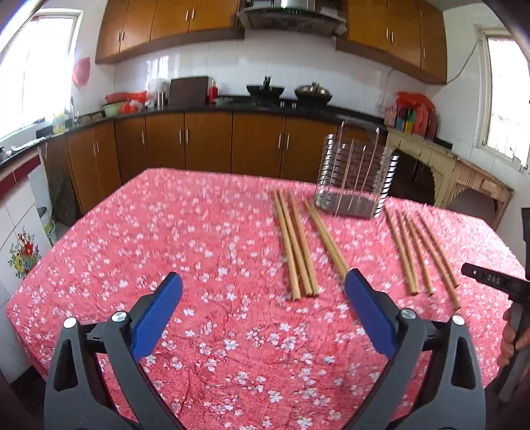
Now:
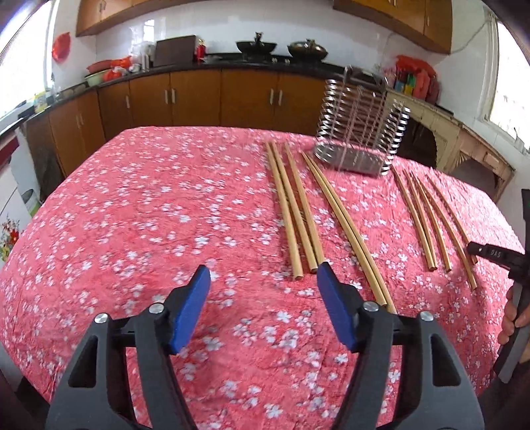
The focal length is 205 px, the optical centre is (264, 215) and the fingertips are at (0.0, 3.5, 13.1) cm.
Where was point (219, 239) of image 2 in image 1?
[237, 270]
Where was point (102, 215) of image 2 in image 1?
[135, 245]
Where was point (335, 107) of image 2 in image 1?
[333, 160]
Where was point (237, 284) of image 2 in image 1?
[250, 303]
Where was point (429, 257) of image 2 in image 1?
[412, 284]
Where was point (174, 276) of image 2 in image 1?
[201, 296]
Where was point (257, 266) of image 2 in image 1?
[266, 291]
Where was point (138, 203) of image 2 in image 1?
[167, 238]
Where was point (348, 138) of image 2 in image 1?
[343, 187]
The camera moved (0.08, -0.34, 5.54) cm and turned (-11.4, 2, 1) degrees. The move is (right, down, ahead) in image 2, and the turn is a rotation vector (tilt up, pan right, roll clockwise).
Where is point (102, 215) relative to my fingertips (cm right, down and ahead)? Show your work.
In image 1: (135, 245)
Lens distortion: too large to triangulate
Estimated depth ~ 17.9 cm
Right of the camera ~ -18.5 cm
Down from the camera ~ 0.0 cm
Offset = (right, down, depth) - fingertips = (-18.5, 0.0, 17.9) - (0.0, 3.5, 13.1) = (-18.5, -3.5, 4.8) cm
Between the fingers? no
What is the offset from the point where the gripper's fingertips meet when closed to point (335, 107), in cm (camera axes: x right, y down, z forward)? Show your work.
In image 1: (333, 160)
Lens distortion: too large to triangulate
Estimated depth ~ 24.9 cm
Right of the camera ~ 10.1 cm
Down from the camera ~ -15.3 cm
Offset = (right, down, depth) - fingertips = (10.1, -15.3, 24.9) - (0.0, 3.5, 13.1) = (10.1, -18.8, 11.8) cm
Between the fingers? no
